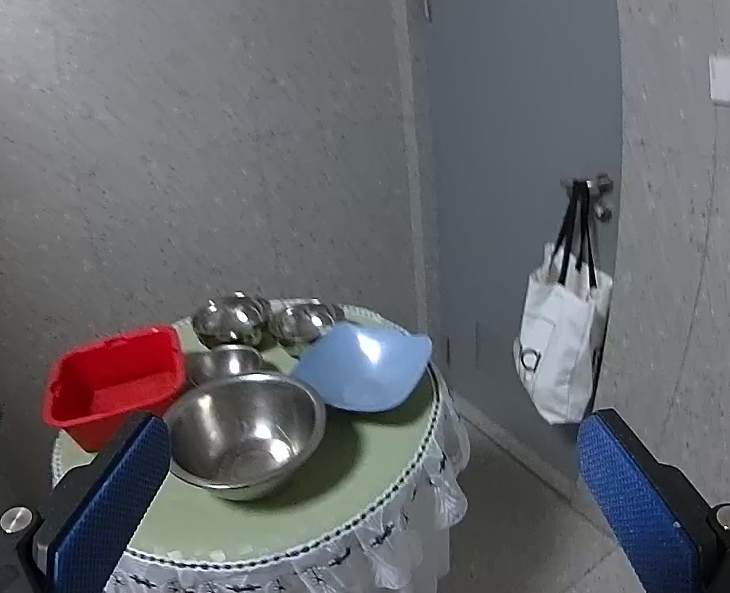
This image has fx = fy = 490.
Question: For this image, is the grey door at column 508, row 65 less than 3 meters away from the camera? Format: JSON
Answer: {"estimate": true}

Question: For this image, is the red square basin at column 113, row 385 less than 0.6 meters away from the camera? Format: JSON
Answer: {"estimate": false}

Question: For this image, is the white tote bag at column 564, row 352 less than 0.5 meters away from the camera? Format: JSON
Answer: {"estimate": false}

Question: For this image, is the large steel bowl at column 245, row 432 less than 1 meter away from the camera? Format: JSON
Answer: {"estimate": true}

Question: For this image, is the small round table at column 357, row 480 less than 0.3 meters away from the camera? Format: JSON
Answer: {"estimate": false}

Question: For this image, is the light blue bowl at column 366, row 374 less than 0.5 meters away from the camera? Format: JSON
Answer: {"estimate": false}

